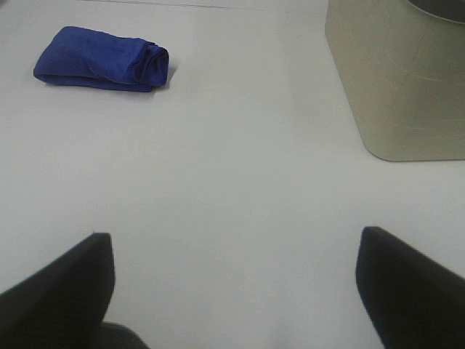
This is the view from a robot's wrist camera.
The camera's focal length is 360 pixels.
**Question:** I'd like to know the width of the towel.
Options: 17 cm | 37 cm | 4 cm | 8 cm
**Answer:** 8 cm

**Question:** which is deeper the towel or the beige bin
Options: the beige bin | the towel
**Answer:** the towel

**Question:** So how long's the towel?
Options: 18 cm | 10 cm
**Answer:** 18 cm

